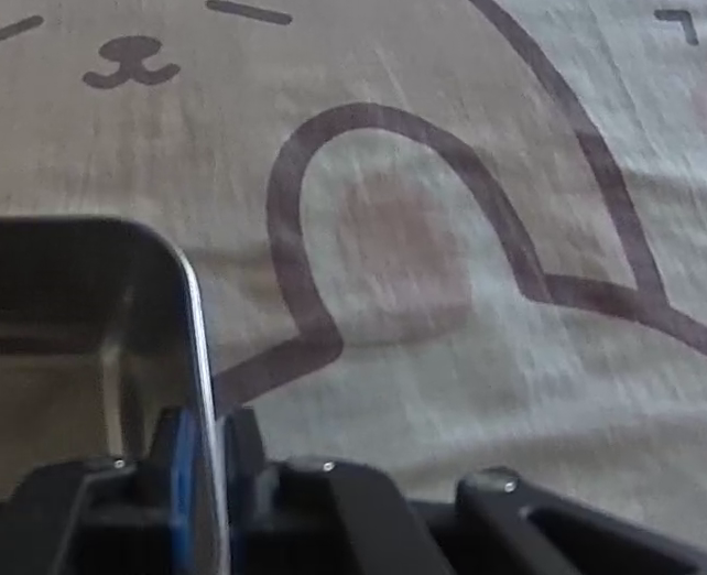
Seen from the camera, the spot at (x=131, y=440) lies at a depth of 20.0 centimetres.
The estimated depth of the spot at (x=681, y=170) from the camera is 31.3 centimetres.
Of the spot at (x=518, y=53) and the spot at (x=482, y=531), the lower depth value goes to the spot at (x=482, y=531).
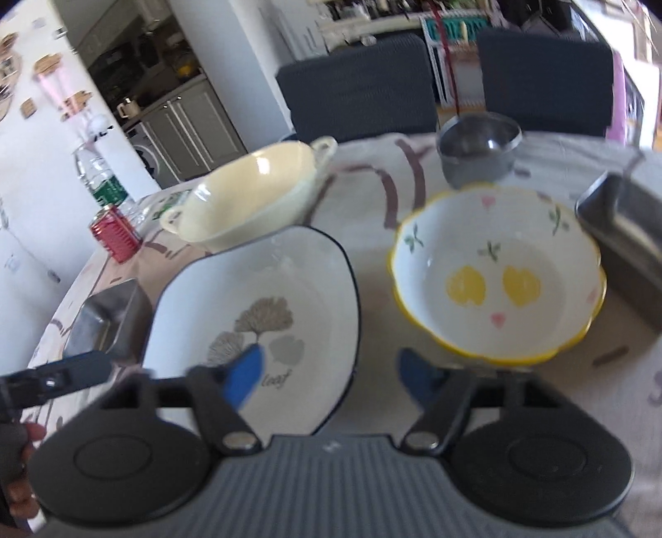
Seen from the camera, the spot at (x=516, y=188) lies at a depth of 21.2 centimetres.
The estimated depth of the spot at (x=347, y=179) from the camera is 36.5 centimetres.
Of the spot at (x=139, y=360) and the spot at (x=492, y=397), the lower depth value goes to the spot at (x=492, y=397).
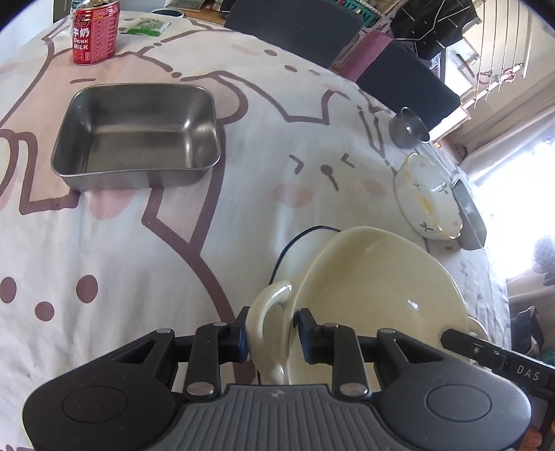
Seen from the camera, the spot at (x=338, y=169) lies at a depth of 31.6 centimetres.
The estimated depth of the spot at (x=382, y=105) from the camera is 46.1 centimetres.
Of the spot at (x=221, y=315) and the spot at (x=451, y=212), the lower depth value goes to the spot at (x=221, y=315).
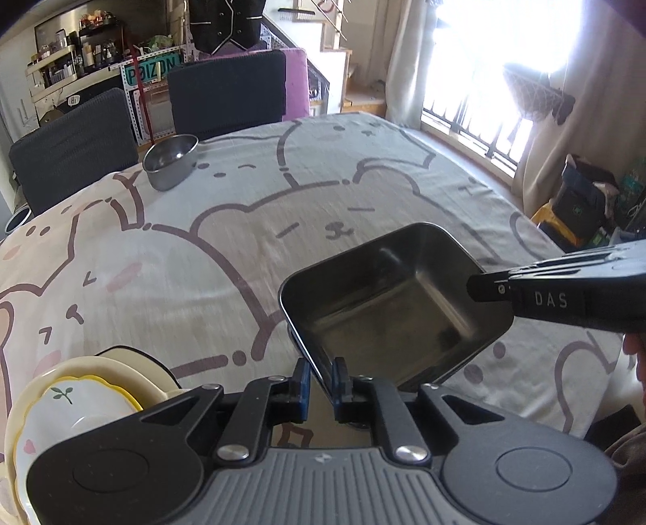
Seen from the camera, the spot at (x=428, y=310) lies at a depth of 22.5 centimetres.
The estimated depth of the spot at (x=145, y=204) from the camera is 37.2 centimetres.
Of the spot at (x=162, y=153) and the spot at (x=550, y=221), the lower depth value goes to the spot at (x=162, y=153).
